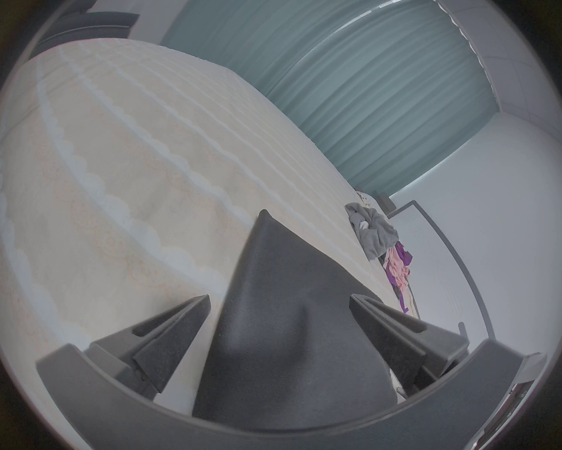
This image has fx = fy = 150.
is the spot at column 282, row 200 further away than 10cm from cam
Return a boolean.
true
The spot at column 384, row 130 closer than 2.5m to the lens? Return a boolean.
true
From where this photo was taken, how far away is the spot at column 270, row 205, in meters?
0.204m
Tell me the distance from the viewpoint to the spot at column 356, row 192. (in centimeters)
136.6cm
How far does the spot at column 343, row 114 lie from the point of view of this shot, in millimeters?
1150mm
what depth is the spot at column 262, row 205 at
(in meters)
0.190m
